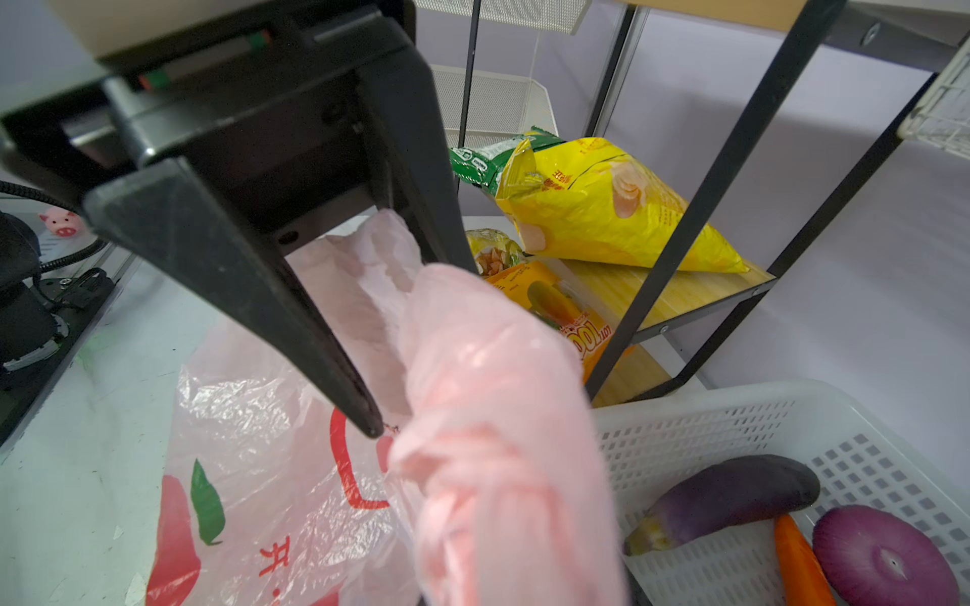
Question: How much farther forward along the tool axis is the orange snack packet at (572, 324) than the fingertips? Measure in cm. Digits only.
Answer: 25.0

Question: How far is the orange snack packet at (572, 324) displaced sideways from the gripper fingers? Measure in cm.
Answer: right: 10.4

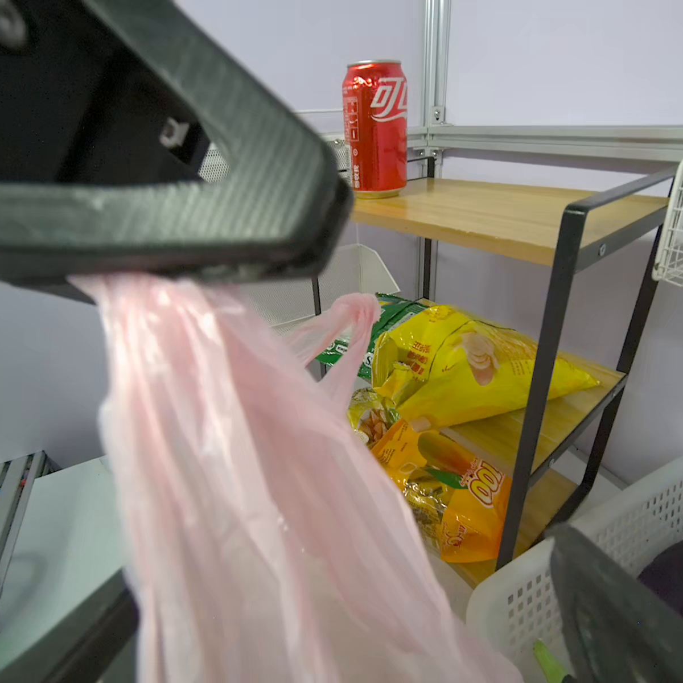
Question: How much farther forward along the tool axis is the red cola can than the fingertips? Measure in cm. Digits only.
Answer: 35.4

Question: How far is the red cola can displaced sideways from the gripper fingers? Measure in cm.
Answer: right: 1.8

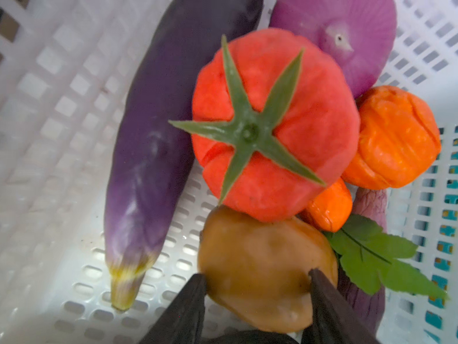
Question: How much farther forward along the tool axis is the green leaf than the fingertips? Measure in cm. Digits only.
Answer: 2.4

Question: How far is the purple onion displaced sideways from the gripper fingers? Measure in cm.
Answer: right: 4.6

